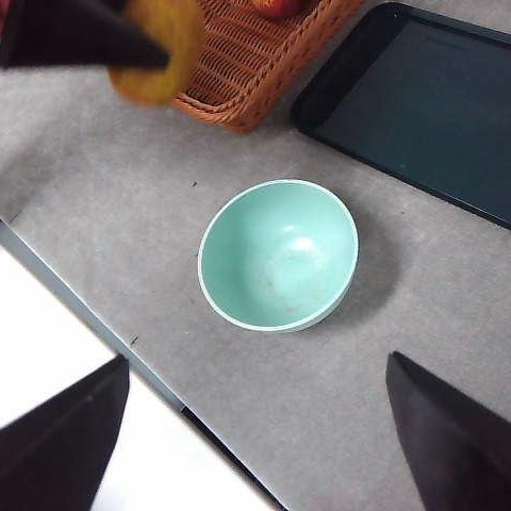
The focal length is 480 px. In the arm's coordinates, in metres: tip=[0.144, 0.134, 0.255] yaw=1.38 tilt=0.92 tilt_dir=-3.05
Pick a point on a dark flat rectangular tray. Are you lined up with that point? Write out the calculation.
Dark flat rectangular tray: at (462, 112)
Going straight down, the gripper lands at: (378, 461)
Error right in the picture: about 0.101 m
Error up in the picture: about 0.265 m
Picture right, in the arm's axes = (cos(yaw), sin(yaw)) = (cos(1.38), sin(1.38)) = (0.190, 0.982)
Picture up, in the arm's axes = (-sin(yaw), cos(yaw)) = (-0.982, 0.190)
Move = error right * picture right + error up * picture up = 0.101 * (0.190, 0.982) + 0.265 * (-0.982, 0.190) = (-0.241, 0.150) m
Goal = tip + move = (0.144, 0.134) + (-0.241, 0.150) = (-0.097, 0.284) m
Length of the move = sqrt((-0.241)^2 + 0.150^2) = 0.284 m
Lined up (within 0.02 m)? 0.284 >= 0.02, so no
